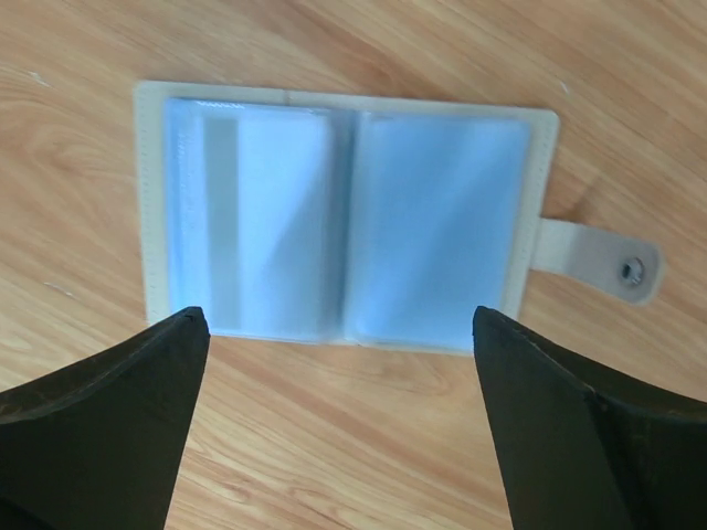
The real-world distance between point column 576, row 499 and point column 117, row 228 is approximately 7.4 in.
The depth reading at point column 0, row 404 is 2.9 in.
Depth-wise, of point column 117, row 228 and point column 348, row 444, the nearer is point column 117, row 228.
